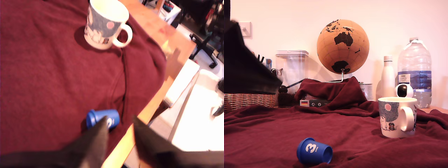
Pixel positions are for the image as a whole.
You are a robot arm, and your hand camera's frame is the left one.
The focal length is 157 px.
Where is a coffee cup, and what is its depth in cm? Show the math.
Location: (105, 25)
Edge pixels: (85, 24), (125, 24)
Apparent size = 125 - 85 = 40 px
Physical size ≈ 8.3 cm
Depth = focal length × physical size / apparent size = 157 × 8.3 / 40 = 32.6 cm
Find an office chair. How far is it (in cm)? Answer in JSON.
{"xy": [207, 45], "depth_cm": 233.2}
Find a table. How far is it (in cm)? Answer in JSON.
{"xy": [42, 70], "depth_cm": 26.4}
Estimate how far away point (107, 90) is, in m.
0.285
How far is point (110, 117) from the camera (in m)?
0.223
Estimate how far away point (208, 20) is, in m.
0.335
